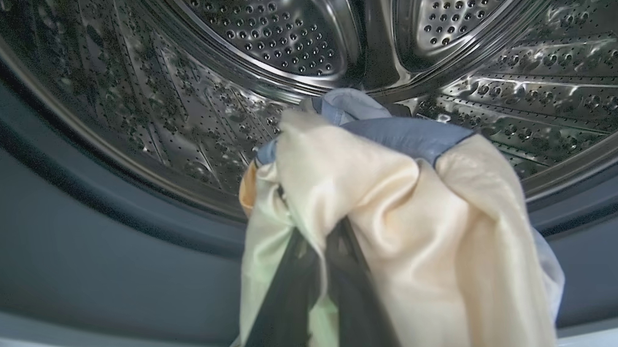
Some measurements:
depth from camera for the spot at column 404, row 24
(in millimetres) 326mm
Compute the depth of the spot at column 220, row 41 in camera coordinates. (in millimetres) 356mm
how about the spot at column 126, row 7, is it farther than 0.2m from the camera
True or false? True
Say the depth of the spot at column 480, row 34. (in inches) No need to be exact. 13in
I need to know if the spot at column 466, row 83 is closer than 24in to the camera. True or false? True
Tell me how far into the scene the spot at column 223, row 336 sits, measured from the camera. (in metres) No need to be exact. 0.17m
